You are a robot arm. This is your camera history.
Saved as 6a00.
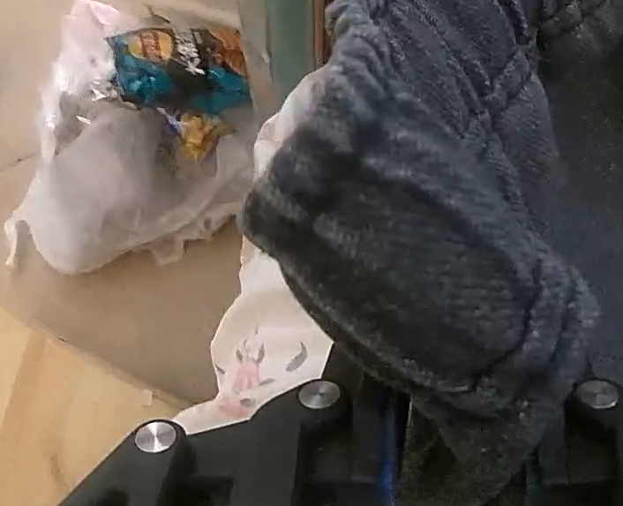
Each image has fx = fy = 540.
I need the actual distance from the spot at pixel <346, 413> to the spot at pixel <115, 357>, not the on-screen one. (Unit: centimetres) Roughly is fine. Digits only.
64
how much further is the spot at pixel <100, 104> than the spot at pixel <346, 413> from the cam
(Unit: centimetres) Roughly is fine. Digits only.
53
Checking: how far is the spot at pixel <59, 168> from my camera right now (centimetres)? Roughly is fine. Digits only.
63
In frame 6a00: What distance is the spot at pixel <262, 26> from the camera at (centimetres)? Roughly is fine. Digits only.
25
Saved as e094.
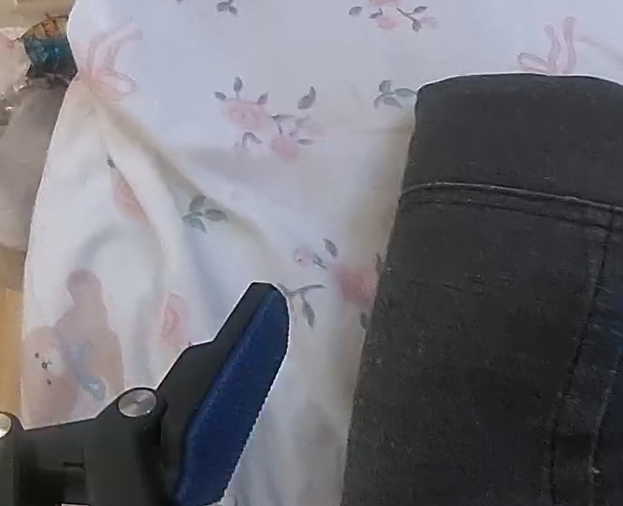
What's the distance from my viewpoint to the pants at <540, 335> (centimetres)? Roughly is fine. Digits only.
16
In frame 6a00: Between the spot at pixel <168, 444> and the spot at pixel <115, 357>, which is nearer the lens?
spot at pixel <168, 444>
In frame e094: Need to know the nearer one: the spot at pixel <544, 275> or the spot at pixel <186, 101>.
spot at pixel <544, 275>
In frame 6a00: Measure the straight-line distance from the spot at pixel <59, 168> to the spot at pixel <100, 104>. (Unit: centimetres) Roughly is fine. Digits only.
10
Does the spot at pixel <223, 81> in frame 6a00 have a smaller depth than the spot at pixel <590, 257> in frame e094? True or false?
False.
